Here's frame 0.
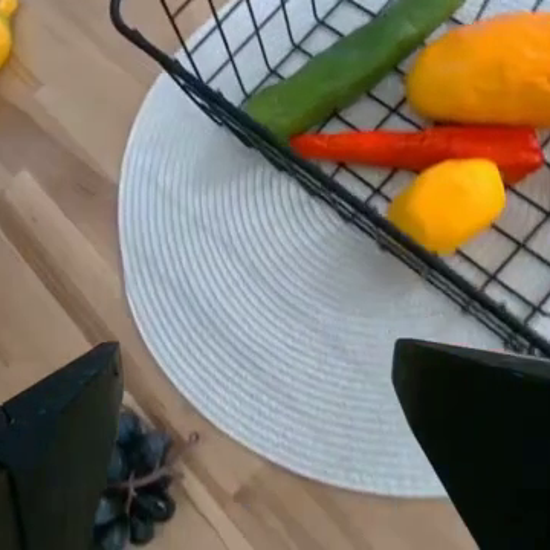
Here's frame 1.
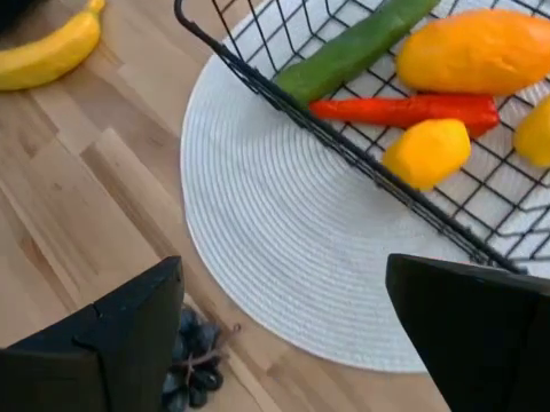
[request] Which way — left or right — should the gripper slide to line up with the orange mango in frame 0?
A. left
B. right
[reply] B
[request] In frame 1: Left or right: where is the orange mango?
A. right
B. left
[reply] A
